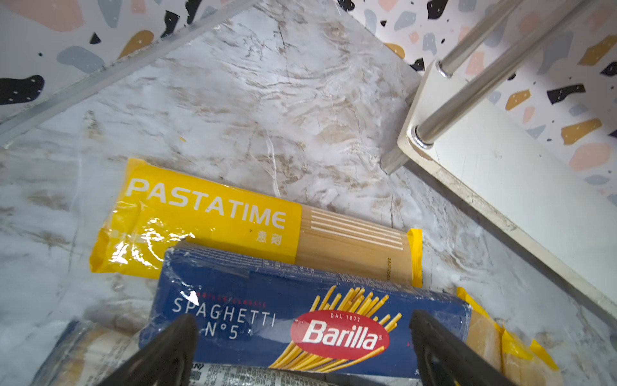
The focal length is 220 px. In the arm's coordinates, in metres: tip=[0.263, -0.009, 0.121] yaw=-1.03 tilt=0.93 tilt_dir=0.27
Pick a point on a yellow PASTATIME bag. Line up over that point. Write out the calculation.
Yellow PASTATIME bag: pixel (200, 217)
Where the gripper would land: (268, 319)
Gap right in the picture ≈ -0.059 m
Gap up in the picture ≈ 0.073 m
Picture right, in the arm's axes = (cos(yaw), sin(yaw)) = (cos(-1.03), sin(-1.03)) = (0.515, -0.857)
Picture up, in the arm's axes = (-sin(yaw), cos(yaw)) = (0.857, 0.515)
Move = gap right × picture right + gap up × picture up = -0.059 × (0.515, -0.857) + 0.073 × (0.857, 0.515) = (0.032, 0.088) m
New position = tip + move = (0.263, -0.009) + (0.032, 0.088) = (0.295, 0.079) m
Length of the move = √(0.032² + 0.088²) = 0.094 m
Lined up already (within 0.02 m)? 0.094 ≥ 0.02, so no
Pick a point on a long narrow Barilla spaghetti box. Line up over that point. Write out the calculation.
Long narrow Barilla spaghetti box: pixel (301, 301)
Where the gripper would land: (268, 319)
Gap right in the picture ≈ 0.023 m
Gap up in the picture ≈ 0.012 m
Picture right, in the arm's axes = (cos(yaw), sin(yaw)) = (cos(-1.03), sin(-1.03)) = (0.515, -0.857)
Picture up, in the arm's axes = (-sin(yaw), cos(yaw)) = (0.857, 0.515)
Move = gap right × picture right + gap up × picture up = 0.023 × (0.515, -0.857) + 0.012 × (0.857, 0.515) = (0.022, -0.014) m
New position = tip + move = (0.263, -0.009) + (0.022, -0.014) = (0.285, -0.023) m
Length of the move = √(0.022² + (-0.014)²) = 0.026 m
Lined up already (within 0.02 m)? 0.026 ≥ 0.02, so no
